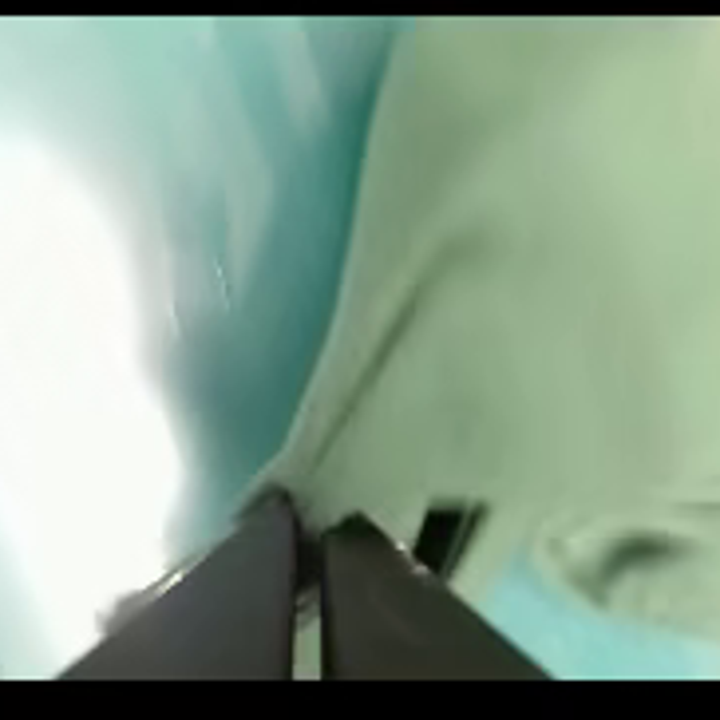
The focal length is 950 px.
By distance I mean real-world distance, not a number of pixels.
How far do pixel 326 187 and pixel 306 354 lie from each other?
6.0cm

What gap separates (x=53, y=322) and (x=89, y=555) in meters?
0.087

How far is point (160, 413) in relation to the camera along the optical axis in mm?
345

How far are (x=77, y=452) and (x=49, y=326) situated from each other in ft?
0.155

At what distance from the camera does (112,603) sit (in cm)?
35.0

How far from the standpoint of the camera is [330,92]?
33.4 centimetres

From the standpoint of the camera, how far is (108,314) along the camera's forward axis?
33.8cm

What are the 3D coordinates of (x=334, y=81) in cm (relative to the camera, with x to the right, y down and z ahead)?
(-0.9, -9.8, 33.4)

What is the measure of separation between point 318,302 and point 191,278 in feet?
0.152

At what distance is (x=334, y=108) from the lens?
1.100ft

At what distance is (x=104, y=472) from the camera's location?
0.345 meters

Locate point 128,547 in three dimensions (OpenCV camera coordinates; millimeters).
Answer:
(-86, 70, 349)

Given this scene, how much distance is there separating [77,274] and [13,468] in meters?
0.074

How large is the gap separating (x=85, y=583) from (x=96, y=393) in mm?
71

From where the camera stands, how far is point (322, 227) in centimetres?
34.1

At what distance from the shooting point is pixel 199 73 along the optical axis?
32.9 cm

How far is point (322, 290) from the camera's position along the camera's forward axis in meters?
0.344

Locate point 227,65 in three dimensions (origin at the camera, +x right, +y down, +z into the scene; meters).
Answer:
(-0.046, -0.103, 0.330)
